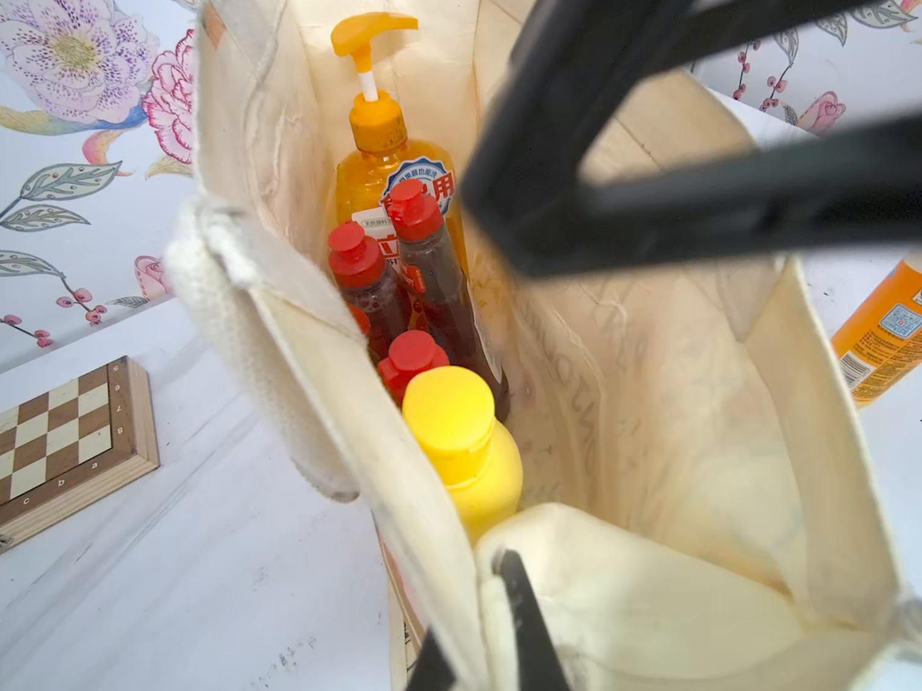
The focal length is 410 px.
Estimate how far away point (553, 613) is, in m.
0.099
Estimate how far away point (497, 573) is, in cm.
8.4
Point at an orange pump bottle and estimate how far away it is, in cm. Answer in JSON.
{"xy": [390, 159], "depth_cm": 27.2}
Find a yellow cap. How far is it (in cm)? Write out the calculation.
Location: (447, 397)
Edge pixels: (427, 371), (485, 470)
Apparent size = √((485 − 427)² + (470 − 371)²) = 115 px
True size ≈ 3.3 cm
Depth = focal length × true size / apparent size = 410 × 3.3 / 115 = 11.8 cm
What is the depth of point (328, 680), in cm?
28.3
